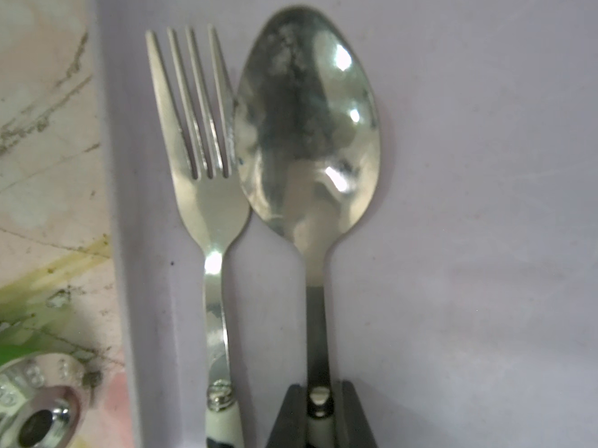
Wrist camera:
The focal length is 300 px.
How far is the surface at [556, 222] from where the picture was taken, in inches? Depth: 3.1 inches.
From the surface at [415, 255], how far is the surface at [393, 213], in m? Roughly 0.013 meters.
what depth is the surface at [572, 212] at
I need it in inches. 3.1 inches.
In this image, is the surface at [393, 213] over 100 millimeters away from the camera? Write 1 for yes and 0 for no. 0
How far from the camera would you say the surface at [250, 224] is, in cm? The depth is 9.5 centimeters.
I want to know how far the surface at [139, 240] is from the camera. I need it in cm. The depth is 9.6 centimeters.
